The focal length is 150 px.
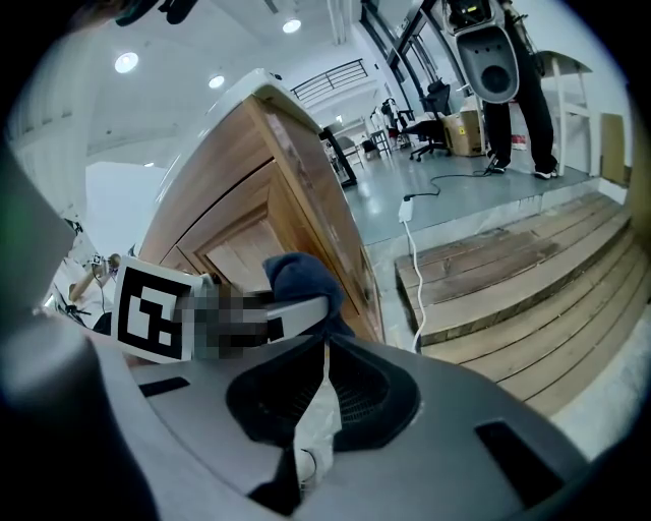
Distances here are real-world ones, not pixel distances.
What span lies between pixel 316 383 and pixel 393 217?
0.752 meters

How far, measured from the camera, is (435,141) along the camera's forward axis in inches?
60.19

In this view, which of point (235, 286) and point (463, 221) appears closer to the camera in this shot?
point (235, 286)

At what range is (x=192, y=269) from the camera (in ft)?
0.884

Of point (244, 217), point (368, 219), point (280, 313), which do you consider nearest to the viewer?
point (280, 313)

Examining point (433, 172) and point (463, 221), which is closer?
point (463, 221)

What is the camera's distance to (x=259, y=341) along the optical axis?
0.372ft

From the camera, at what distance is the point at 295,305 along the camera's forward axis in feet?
0.432

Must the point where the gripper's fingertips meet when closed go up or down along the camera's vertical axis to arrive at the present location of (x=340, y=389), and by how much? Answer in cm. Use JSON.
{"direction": "down", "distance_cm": 3.9}

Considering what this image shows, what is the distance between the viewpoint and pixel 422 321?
1.243ft

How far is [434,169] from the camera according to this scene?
3.495 feet

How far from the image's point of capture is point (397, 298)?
26.68 inches

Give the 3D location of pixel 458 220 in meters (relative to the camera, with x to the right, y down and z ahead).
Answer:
(0.521, -0.160, 0.491)

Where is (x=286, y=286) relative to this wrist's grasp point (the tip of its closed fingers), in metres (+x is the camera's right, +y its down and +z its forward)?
(-0.035, -0.027, 0.047)

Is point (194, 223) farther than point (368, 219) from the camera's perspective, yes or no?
No

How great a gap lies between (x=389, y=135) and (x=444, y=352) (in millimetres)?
5111

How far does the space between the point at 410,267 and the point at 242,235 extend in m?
0.564

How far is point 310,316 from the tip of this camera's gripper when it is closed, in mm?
38

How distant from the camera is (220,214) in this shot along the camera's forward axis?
0.606 feet

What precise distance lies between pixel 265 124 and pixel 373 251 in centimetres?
58.3

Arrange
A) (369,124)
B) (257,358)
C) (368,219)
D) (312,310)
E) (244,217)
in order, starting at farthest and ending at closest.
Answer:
(369,124) > (368,219) > (244,217) > (312,310) > (257,358)

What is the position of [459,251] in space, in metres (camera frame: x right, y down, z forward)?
(0.513, -0.034, 0.488)

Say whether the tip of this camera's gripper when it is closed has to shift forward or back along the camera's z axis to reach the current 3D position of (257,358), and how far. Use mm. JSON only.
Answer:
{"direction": "back", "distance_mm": 40}

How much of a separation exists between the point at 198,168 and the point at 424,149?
2.484 meters

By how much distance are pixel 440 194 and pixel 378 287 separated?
1.974ft

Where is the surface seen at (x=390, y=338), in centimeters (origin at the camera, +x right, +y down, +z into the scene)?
(25.4, 31.2, 55.5)

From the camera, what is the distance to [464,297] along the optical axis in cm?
36.4
